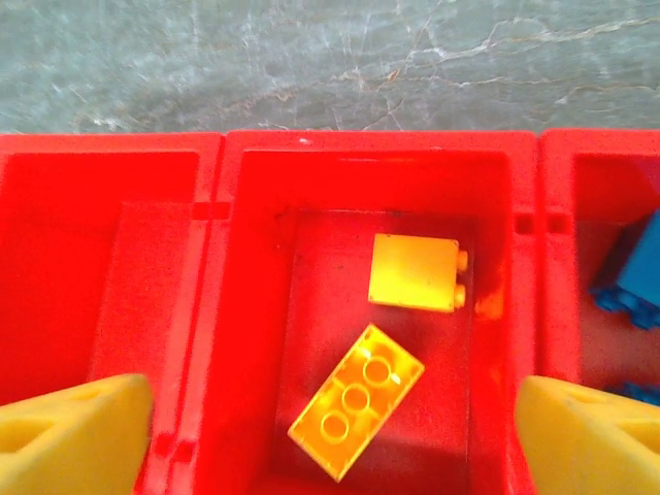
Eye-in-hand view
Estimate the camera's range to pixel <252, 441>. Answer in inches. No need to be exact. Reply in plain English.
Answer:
Looking through the camera, pixel <252, 441> is about 7 in away.
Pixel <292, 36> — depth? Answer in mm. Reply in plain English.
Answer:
The distance from the camera to pixel <292, 36> is 264 mm.
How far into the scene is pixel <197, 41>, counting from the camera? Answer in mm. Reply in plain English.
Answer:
From where the picture was taken, pixel <197, 41> is about 279 mm away.
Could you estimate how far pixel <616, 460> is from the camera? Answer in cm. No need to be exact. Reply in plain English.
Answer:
From the lens, pixel <616, 460> is about 6 cm away.
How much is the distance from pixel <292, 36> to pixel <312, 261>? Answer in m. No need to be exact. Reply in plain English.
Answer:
As the crow flies, pixel <292, 36> to pixel <312, 261> is 0.15 m.
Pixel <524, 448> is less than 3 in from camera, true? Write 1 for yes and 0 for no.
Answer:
0
